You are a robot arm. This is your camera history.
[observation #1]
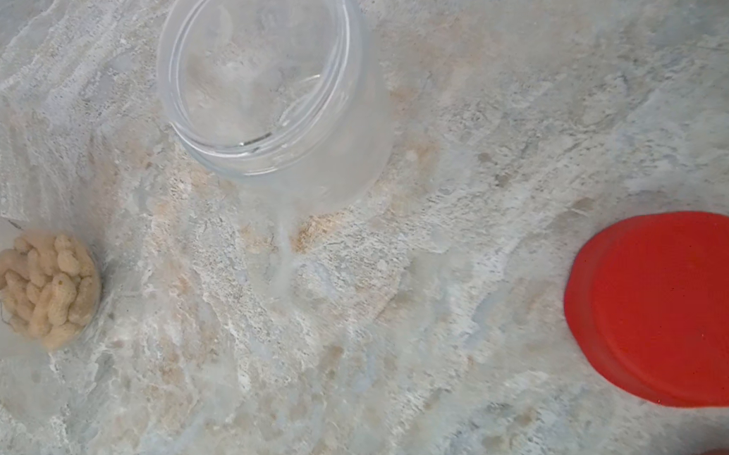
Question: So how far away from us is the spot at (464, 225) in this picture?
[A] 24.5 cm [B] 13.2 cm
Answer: A

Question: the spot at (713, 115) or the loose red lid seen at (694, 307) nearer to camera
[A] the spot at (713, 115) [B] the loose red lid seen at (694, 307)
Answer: B

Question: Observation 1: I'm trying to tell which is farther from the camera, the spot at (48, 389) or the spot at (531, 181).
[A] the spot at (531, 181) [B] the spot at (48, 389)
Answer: B

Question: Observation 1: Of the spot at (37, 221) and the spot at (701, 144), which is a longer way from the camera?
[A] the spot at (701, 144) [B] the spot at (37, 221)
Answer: B

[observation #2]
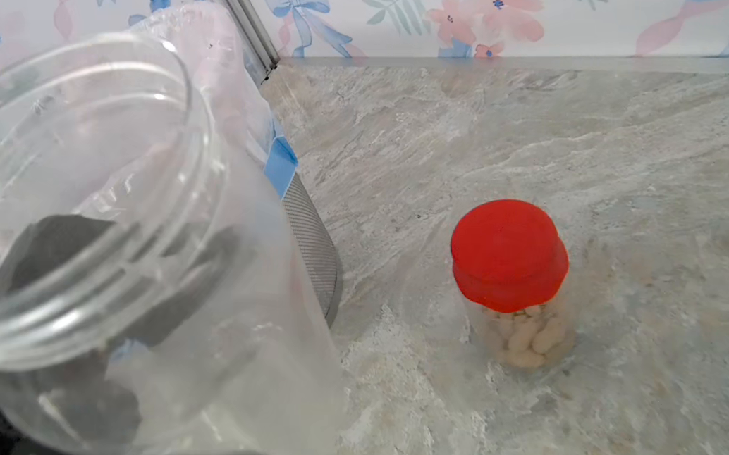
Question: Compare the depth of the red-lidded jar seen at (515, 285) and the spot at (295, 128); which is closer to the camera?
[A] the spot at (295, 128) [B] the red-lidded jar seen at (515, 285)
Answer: B

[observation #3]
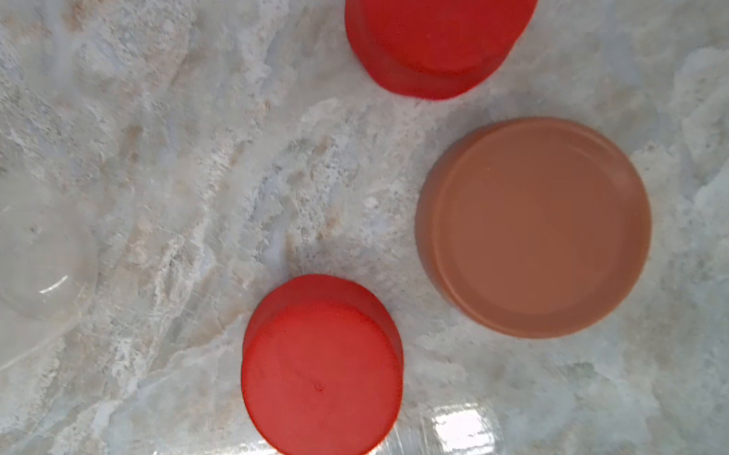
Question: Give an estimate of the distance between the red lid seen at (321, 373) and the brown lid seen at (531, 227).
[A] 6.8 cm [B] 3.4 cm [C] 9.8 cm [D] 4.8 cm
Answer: C

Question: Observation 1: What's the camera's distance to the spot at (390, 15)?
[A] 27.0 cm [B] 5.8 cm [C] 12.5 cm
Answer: A

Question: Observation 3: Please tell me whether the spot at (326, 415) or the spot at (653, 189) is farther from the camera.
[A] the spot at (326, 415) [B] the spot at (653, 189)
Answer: B

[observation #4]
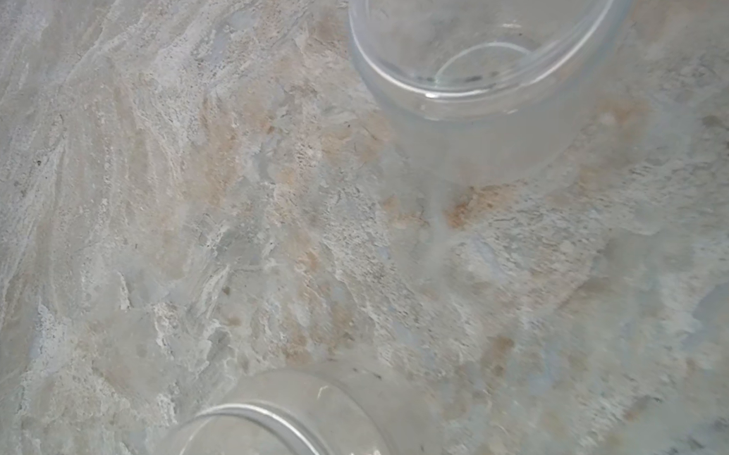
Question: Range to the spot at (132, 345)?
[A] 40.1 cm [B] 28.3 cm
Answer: B

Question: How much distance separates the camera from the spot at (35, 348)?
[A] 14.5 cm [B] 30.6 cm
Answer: B

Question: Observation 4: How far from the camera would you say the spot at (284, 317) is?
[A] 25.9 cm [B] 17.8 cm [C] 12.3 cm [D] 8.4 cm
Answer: A

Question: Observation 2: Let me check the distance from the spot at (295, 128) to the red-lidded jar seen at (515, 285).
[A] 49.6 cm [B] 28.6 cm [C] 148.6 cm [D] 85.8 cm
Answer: A

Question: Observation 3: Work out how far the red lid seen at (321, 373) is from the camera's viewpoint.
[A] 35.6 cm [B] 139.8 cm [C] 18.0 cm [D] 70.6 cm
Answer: C

